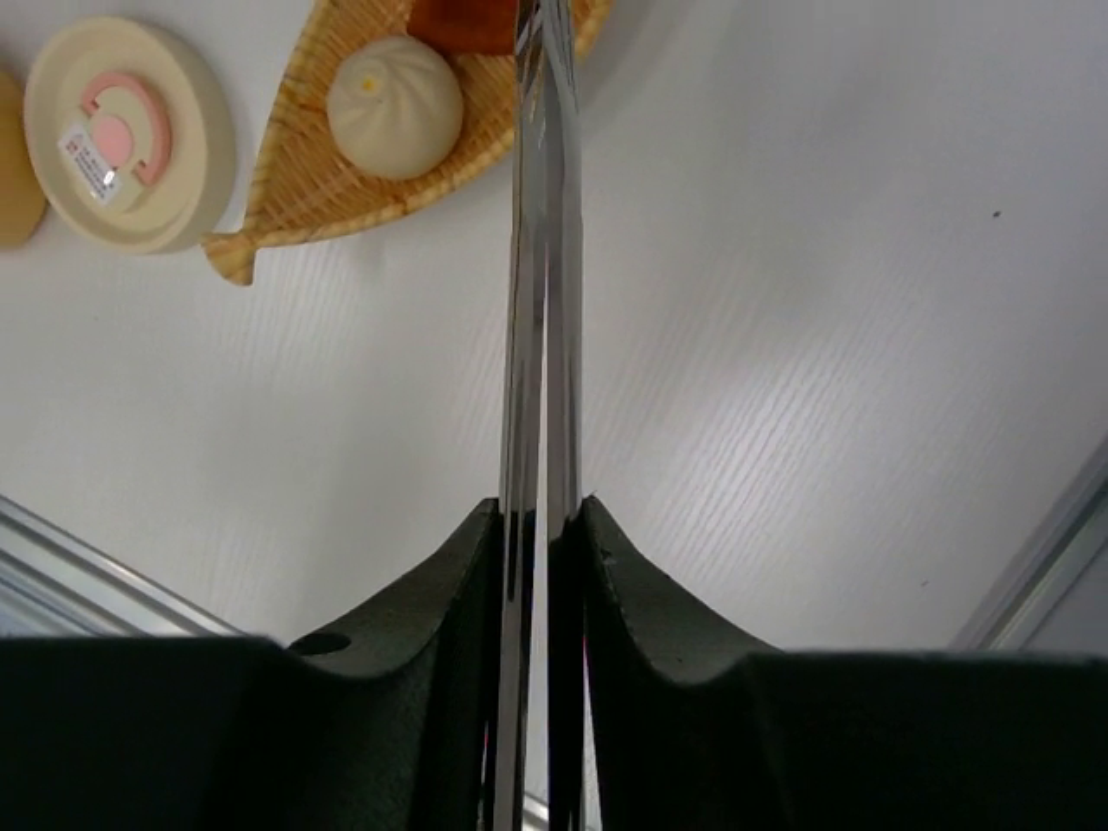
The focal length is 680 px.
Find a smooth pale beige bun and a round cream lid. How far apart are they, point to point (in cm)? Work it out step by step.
Smooth pale beige bun: pixel (393, 99), depth ≈ 27.6 cm
Round cream lid: pixel (128, 116), depth ≈ 34.1 cm
Gap in the image plane ≈ 15.2 cm
Depth gap = 34.1 − 27.6 = 6.5 cm
Straight-line distance = √(gap in the image plane² + depth gap²) = √(15.2² + 6.5²) = 16.5 cm
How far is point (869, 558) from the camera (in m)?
0.320
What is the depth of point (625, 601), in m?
0.091
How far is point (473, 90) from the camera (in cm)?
30.7
